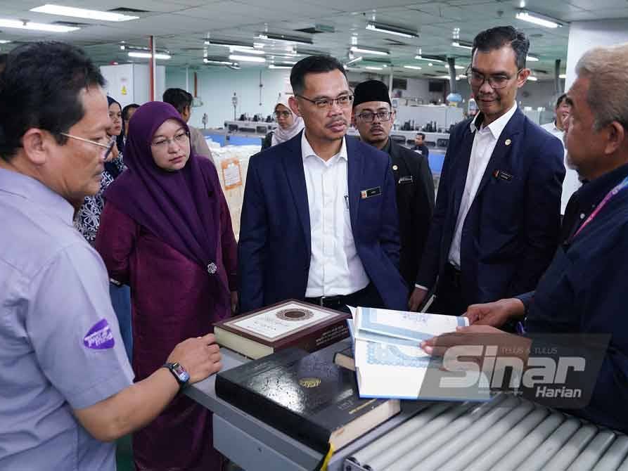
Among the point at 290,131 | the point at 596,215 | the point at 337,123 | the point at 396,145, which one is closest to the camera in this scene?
the point at 596,215

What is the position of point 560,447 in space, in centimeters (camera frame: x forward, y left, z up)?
(82, -39, -33)

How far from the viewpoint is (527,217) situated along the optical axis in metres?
1.84

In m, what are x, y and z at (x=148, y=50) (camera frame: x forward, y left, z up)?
(14.12, 4.41, 4.93)

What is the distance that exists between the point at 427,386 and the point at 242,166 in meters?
3.49

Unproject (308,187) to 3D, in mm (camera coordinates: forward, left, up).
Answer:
(1882, 20, 172)

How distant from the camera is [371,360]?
981mm

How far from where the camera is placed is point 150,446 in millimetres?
2135

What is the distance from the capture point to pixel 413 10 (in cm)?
809

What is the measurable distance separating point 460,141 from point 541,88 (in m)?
23.4

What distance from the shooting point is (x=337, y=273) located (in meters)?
1.84

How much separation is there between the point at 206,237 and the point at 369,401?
4.72 feet

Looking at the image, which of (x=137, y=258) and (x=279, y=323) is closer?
(x=279, y=323)

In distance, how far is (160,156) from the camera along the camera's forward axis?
216 cm

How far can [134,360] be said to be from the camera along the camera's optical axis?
2221 millimetres

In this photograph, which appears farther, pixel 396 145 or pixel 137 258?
pixel 396 145

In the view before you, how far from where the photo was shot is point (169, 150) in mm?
2167

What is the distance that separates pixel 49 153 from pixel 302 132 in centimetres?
105

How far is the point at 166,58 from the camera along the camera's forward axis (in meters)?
15.8

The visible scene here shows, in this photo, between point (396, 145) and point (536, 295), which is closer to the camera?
point (536, 295)

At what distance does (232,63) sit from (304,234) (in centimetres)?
1761

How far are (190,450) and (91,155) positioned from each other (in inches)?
58.6

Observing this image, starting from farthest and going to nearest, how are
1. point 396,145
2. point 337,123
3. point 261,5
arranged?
point 261,5, point 396,145, point 337,123
